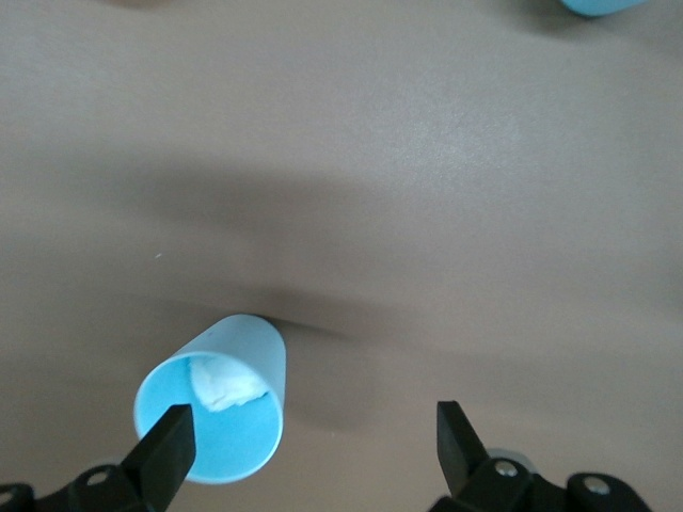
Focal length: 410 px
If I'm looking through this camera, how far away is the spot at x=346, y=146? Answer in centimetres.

Somewhere near 25.7 centimetres.

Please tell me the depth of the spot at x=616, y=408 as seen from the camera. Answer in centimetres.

Its depth is about 29.7 centimetres.

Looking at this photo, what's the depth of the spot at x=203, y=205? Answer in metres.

It's 0.267 metres away.

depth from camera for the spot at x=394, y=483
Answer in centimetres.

About 31.5 centimetres from the camera.

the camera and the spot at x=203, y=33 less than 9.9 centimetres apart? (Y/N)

N

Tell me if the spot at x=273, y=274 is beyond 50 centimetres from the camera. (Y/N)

N

